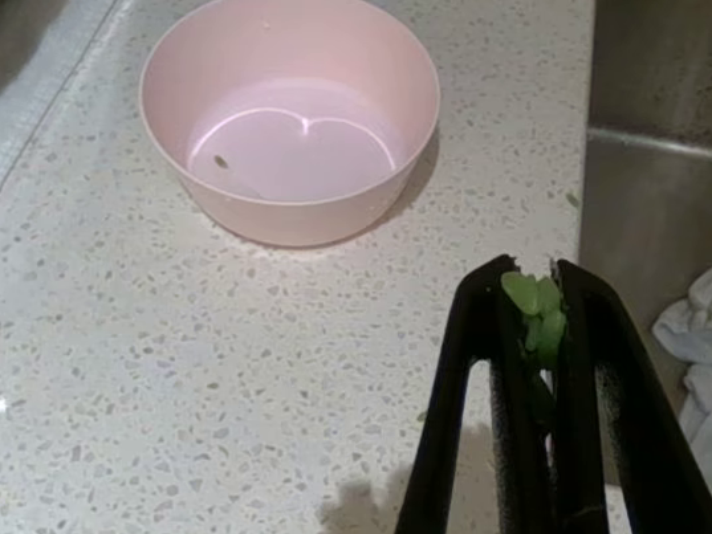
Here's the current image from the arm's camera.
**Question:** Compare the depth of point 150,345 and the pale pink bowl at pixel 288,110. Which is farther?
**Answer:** It would be the pale pink bowl at pixel 288,110.

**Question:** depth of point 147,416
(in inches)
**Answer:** Somewhere near 12.3 in.

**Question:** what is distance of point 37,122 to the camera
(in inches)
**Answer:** About 15.3 in.

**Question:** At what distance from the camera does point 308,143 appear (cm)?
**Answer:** That's 38.9 cm.

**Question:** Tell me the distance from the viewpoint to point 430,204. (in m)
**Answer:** Looks like 0.374 m.

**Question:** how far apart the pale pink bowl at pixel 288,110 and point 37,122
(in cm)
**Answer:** Around 10.6 cm, point to point.

